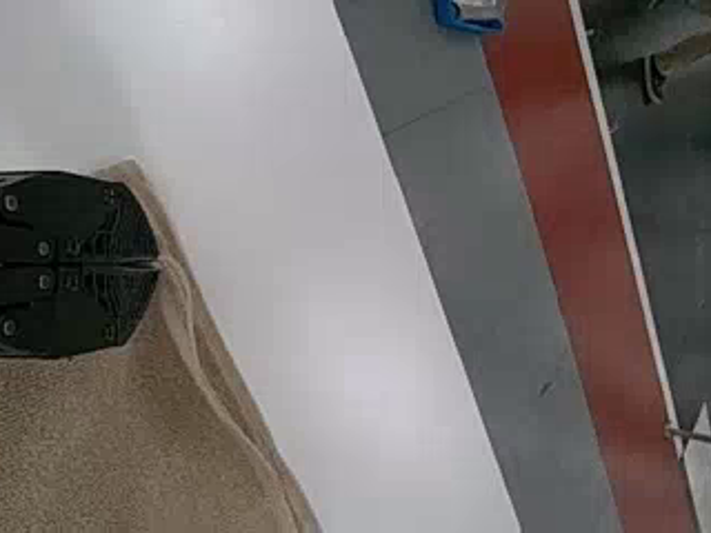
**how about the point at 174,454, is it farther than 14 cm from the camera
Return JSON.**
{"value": true}

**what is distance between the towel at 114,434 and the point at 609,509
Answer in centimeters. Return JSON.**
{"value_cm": 287.1}

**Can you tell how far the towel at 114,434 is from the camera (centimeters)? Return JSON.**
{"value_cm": 22.9}

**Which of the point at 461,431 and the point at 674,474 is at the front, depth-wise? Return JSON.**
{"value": "point at 461,431"}

